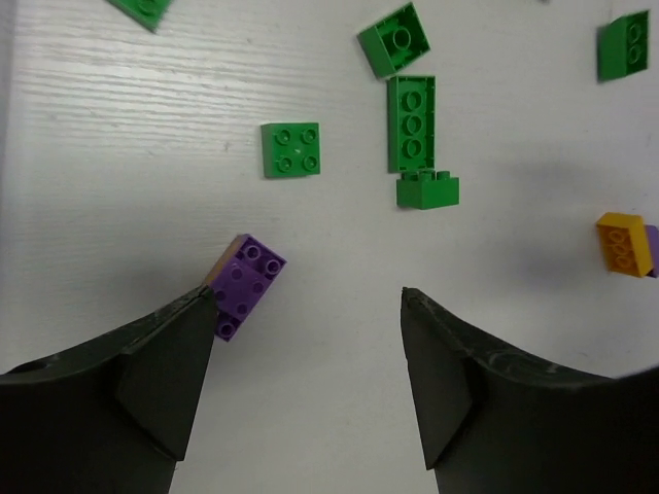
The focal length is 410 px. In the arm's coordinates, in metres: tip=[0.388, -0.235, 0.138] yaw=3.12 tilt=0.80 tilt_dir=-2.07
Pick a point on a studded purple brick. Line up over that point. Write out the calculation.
Studded purple brick: at (248, 285)
Where the gripper would land: (239, 248)
Gap right in the image ≈ 0.004 m
Gap up in the image ≈ -0.023 m
Image right, in the arm's axes = (cos(yaw), sin(yaw)) = (cos(3.12), sin(3.12)) = (-1.000, 0.022)
Image up, in the arm's axes = (-sin(yaw), cos(yaw)) = (-0.022, -1.000)
Move = gap right × image right + gap up × image up = 0.004 × (-1.000, 0.022) + (-0.023) × (-0.022, -1.000) = (-0.003, 0.023) m
Goal = tip + move = (0.388, -0.235) + (-0.003, 0.023) = (0.385, -0.212) m
Length of the move = √((-0.003)² + 0.023²) = 0.023 m
Lined up already (within 0.02 m)? 0.023 ≥ 0.02, so no
